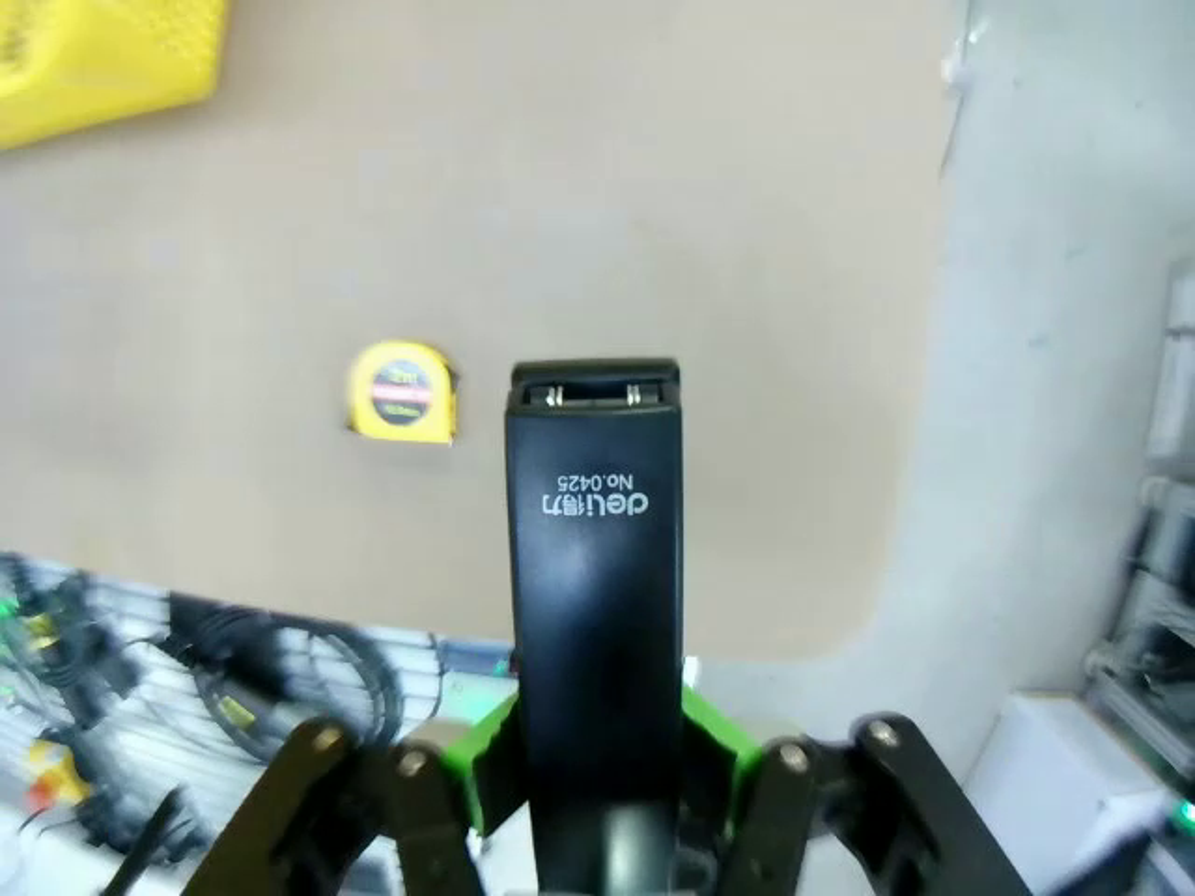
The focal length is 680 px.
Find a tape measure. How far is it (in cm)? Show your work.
Position in the image: (400, 381)
Opposite edges: (402, 342), (402, 439)
Size in the image = 439 - 342 = 97 px
Real size ≈ 5.7 cm
Depth = focal length · real size / size in the image = 680 · 5.7 / 97 = 40.0 cm
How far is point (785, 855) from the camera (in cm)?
7.6
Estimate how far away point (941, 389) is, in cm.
130.6
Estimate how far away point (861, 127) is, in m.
0.362
